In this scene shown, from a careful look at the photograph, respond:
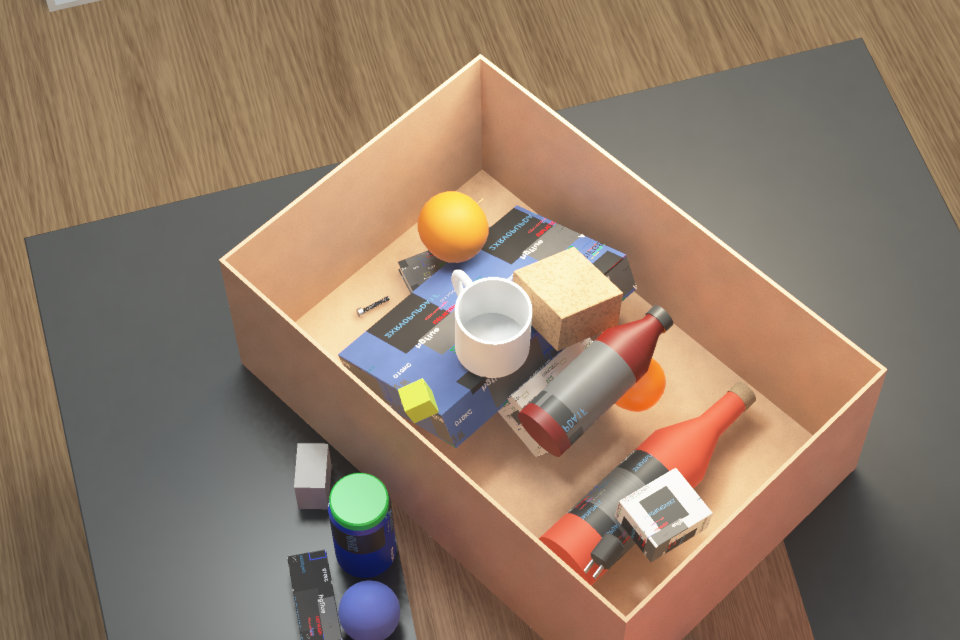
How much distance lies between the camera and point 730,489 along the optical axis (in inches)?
89.20

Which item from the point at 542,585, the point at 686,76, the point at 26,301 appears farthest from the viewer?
the point at 686,76

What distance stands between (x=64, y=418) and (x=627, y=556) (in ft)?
2.195

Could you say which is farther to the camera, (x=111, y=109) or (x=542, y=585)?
(x=111, y=109)

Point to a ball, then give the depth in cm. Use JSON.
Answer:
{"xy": [369, 611], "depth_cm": 212.8}

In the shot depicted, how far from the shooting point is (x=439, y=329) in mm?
2287

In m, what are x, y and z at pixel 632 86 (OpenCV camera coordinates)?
(0.259, -0.396, 3.414)

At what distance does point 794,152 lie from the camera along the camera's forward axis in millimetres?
2517

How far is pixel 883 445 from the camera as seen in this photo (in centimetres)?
229.8

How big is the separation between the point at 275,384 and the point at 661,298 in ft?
1.517

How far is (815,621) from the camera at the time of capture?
7.170 feet

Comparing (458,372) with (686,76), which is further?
(686,76)

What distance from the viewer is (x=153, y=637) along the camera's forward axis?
2184 mm

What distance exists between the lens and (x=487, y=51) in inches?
136.12

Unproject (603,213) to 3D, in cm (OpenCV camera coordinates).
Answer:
(14.4, -12.4, 233.7)

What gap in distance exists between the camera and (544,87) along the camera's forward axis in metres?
3.415

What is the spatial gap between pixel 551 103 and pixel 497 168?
95.0 centimetres

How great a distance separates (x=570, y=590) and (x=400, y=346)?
40.8cm

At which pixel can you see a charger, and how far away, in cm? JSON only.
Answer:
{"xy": [605, 553], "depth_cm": 212.9}
